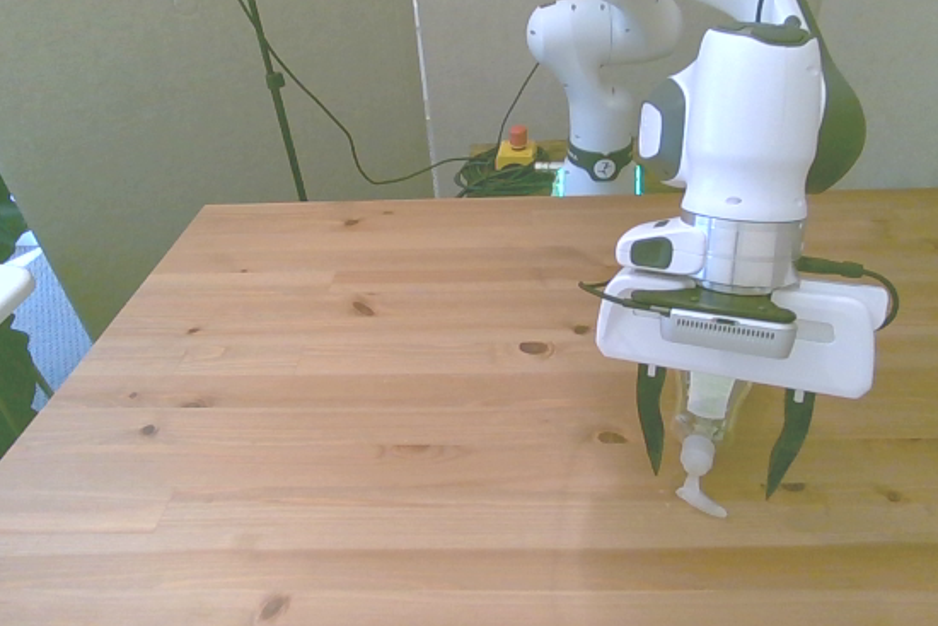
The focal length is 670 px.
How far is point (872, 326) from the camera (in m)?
0.46
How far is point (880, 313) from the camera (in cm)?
46.5
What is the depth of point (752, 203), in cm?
44.6
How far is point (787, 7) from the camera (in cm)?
57.9
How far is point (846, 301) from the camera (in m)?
0.46
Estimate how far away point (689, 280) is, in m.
0.49
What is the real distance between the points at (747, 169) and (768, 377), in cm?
15.7
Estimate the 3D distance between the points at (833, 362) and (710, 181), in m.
0.15
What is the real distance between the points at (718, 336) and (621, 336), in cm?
7.3
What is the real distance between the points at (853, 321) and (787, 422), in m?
0.09
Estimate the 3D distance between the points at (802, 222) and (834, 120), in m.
0.11
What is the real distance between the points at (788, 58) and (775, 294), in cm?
16.1
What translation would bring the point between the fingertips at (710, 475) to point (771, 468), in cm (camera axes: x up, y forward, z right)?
1.6, -3.2, 3.7
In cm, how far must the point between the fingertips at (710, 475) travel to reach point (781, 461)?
6.0
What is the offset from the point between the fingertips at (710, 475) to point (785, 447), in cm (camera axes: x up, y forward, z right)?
3.4, -3.9, 4.4
